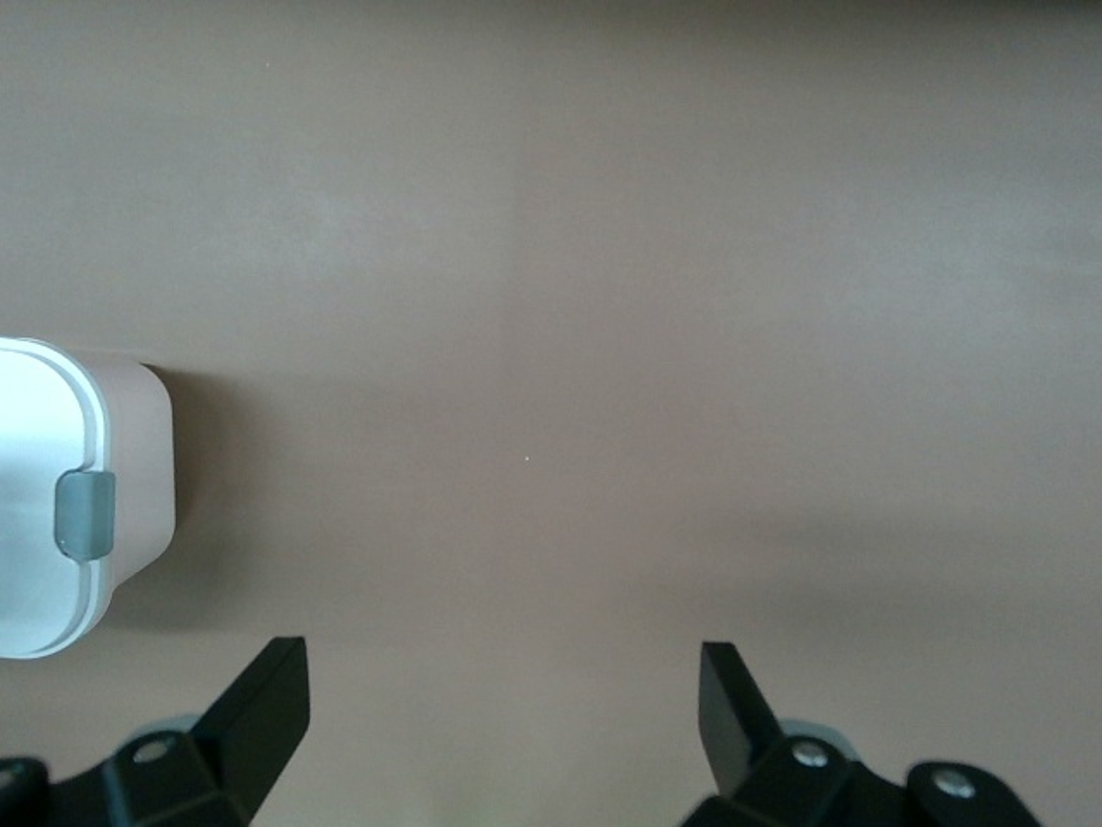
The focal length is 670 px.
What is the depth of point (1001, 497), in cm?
61.9
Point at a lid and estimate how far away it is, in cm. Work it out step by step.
Position in the image: (55, 474)
Endpoints: (57, 350), (57, 648)
Apparent size = 648 − 350 = 298 px
Physical size ≈ 22.0 cm
Depth = focal length × physical size ÷ apparent size = 670 × 22.0 ÷ 298 = 49.5 cm
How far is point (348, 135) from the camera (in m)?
0.593
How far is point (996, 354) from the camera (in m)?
0.604
